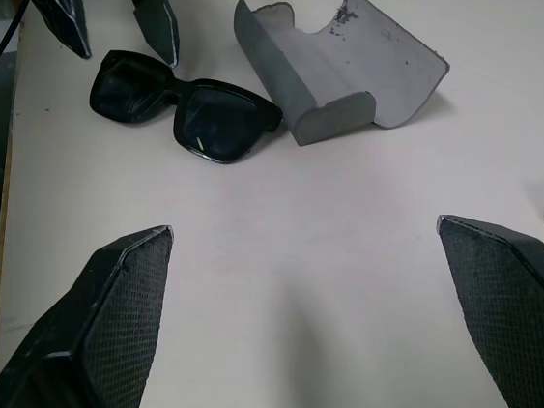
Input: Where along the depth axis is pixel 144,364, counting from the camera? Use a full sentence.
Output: The camera's distance to pixel 144,364 comes out to 3.0 inches.
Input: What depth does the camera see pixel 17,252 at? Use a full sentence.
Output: Pixel 17,252 has a depth from the camera of 7.6 inches.
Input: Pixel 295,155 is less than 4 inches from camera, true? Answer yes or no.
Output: no
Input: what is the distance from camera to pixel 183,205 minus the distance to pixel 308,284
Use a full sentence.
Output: The camera's distance to pixel 183,205 is greater than its distance to pixel 308,284 by 1.3 inches.
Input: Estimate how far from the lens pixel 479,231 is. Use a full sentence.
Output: The camera is separated from pixel 479,231 by 3.3 inches.
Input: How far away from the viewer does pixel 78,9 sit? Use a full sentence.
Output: The camera sees pixel 78,9 at a depth of 8.0 inches.
